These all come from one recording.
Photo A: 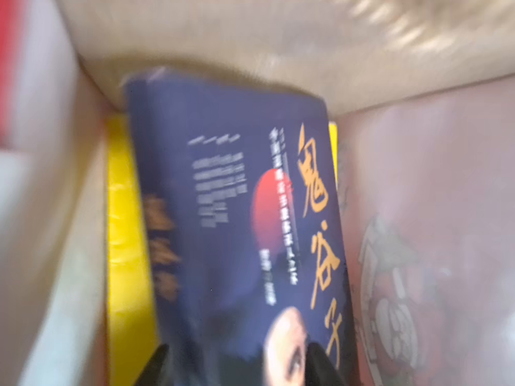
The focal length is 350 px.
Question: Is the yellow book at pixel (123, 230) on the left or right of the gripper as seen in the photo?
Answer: left

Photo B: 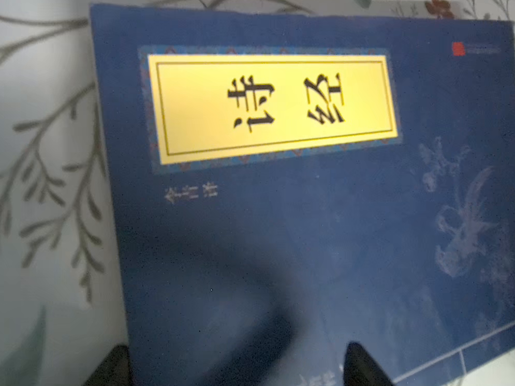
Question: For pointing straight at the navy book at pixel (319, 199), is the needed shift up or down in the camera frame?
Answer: up

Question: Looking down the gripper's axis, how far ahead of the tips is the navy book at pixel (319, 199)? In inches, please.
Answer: 1.4 inches

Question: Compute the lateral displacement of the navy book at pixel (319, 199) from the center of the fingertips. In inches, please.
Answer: right 1.1 inches

